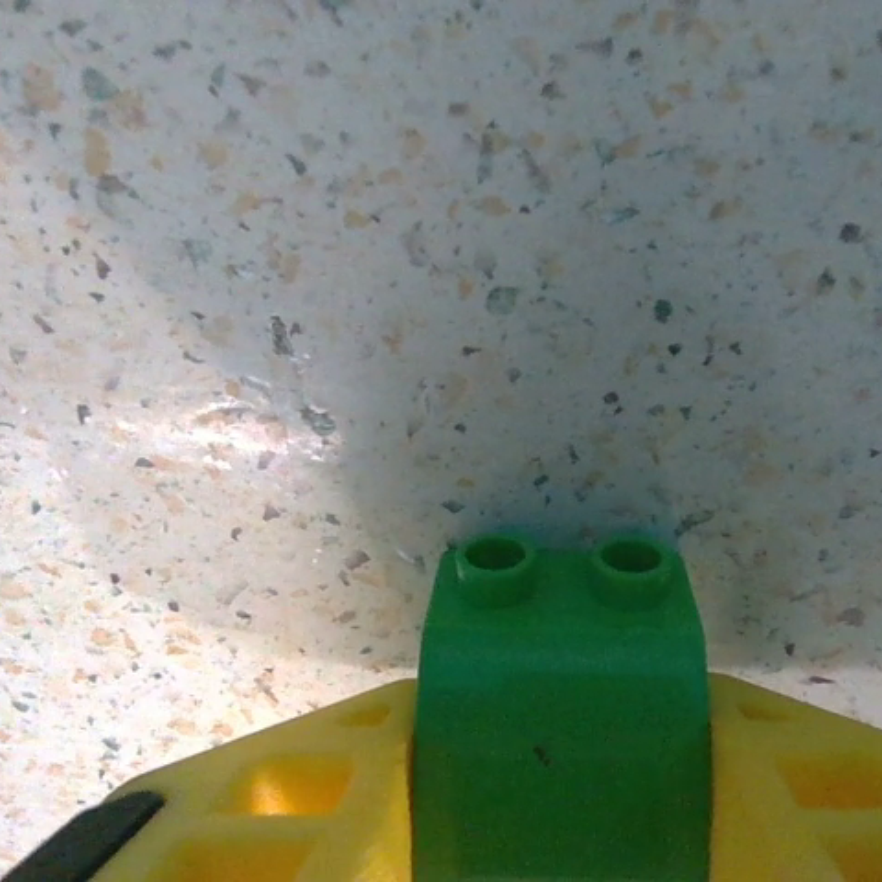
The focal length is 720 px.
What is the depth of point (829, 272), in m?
0.078
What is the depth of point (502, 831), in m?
0.080
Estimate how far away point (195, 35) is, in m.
0.069
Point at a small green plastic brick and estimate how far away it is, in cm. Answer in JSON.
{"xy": [561, 684], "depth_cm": 7.8}
